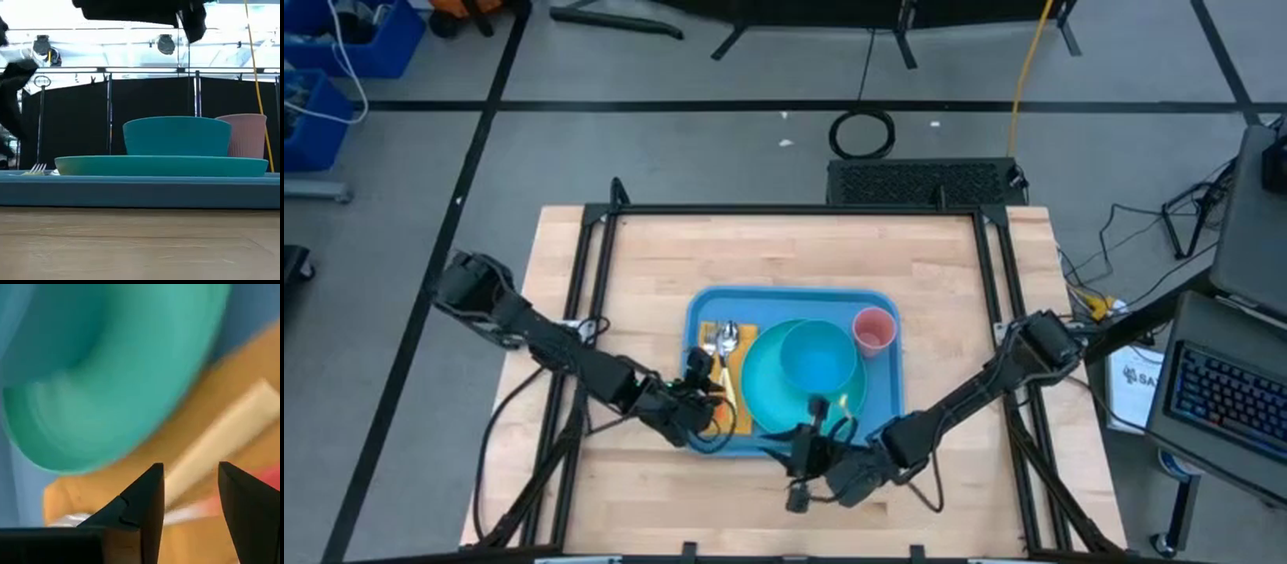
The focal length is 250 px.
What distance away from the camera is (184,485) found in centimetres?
15.3

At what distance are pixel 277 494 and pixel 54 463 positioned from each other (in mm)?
171

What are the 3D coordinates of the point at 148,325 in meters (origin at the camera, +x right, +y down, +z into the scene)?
(0.007, -0.077, 0.198)

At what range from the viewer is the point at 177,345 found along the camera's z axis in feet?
0.581

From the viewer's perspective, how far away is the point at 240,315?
0.157 m

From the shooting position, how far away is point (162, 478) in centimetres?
9.0

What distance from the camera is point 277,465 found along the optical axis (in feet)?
0.408

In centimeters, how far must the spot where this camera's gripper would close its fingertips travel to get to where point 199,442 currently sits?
4.7

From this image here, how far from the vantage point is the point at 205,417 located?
159 millimetres

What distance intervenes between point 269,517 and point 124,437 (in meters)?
0.141

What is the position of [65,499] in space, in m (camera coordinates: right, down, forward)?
(-0.064, 0.066, 0.225)

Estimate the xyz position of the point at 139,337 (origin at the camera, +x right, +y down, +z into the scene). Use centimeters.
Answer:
(0.0, -6.9, 20.3)

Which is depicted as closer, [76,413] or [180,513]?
[180,513]

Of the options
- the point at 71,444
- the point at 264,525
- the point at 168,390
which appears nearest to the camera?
the point at 264,525

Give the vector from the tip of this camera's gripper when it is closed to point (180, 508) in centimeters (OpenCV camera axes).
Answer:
(0.4, 3.2, 4.6)

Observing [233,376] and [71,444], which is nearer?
[233,376]

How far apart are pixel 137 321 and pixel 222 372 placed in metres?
0.090

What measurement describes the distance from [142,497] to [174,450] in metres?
0.099

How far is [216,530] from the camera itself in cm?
13.8

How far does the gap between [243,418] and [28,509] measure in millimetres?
236

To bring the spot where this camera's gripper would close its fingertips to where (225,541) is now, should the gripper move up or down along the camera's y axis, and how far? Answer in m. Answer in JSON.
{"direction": "down", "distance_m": 0.045}

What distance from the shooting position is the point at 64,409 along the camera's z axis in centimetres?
24.2

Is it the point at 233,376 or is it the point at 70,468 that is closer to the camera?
the point at 233,376

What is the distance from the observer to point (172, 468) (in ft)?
0.532

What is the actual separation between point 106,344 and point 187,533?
16.6cm

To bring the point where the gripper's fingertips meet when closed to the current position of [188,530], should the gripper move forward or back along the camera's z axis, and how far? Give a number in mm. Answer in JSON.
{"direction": "forward", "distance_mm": 39}

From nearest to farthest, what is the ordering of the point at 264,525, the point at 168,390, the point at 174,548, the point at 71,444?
the point at 264,525 → the point at 174,548 → the point at 168,390 → the point at 71,444
